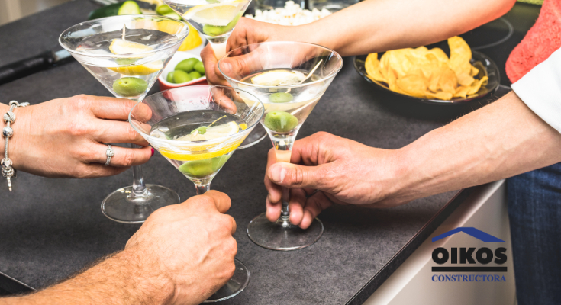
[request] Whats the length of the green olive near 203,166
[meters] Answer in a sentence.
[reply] Measured end to end, the green olive near 203,166 is approximately 0.040 m.
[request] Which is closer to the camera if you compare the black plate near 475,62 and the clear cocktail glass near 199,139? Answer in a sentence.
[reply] Weighing the black plate near 475,62 against the clear cocktail glass near 199,139 for camera distance, the nearer is the clear cocktail glass.
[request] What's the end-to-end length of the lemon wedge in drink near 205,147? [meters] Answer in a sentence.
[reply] End to end, the lemon wedge in drink near 205,147 spans about 0.069 m.
